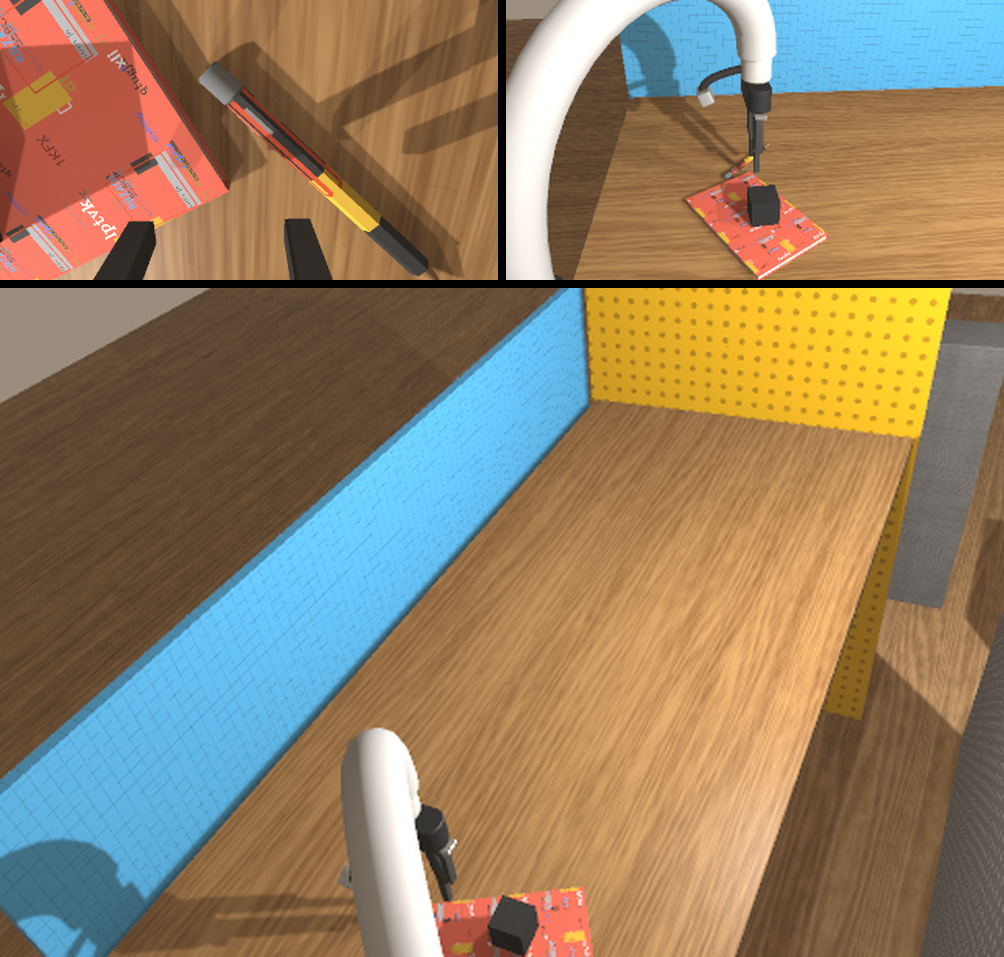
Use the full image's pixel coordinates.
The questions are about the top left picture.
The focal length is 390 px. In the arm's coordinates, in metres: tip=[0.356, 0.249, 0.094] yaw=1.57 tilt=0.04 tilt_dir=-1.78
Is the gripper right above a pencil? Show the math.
Pencil: at (315, 171)
Spot straight below the gripper: (226, 193)
Offset right in the picture ≈ 0.036 m
Offset up in the picture ≈ 0.015 m
Picture right, in the arm's axes = (cos(yaw), sin(yaw)) = (cos(1.57), sin(1.57)) = (0.001, 1.000)
Picture up, in the arm's axes = (-sin(yaw), cos(yaw)) = (-1.000, 0.001)
Move = offset right × picture right + offset up × picture up = 0.036 × (0.001, 1.000) + 0.015 × (-1.000, 0.001) = (-0.015, 0.036) m
New position = tip + move = (0.356, 0.249) + (-0.015, 0.036) = (0.341, 0.285) m
Length of the move = √((-0.015)² + 0.036²) = 0.039 m
Lined up (within 0.02 m)? 0.039 ≥ 0.02, so no
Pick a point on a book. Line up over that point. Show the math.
Book: at (10, 95)
Spot straight below the gripper: (226, 193)
Offset right in the picture ≈ -0.079 m
Offset up in the picture ≈ 0.047 m
Picture right, in the arm's axes = (cos(yaw), sin(yaw)) = (cos(1.57), sin(1.57)) = (0.001, 1.000)
Picture up, in the arm's axes = (-sin(yaw), cos(yaw)) = (-1.000, 0.001)
Move = offset right × picture right + offset up × picture up = -0.079 × (0.001, 1.000) + 0.047 × (-1.000, 0.001) = (-0.047, -0.079) m
New position = tip + move = (0.356, 0.249) + (-0.047, -0.079) = (0.309, 0.170) m
Length of the move = √((-0.047)² + (-0.079)²) = 0.092 m
Lined up already (within 0.02 m)? 0.092 ≥ 0.02, so no
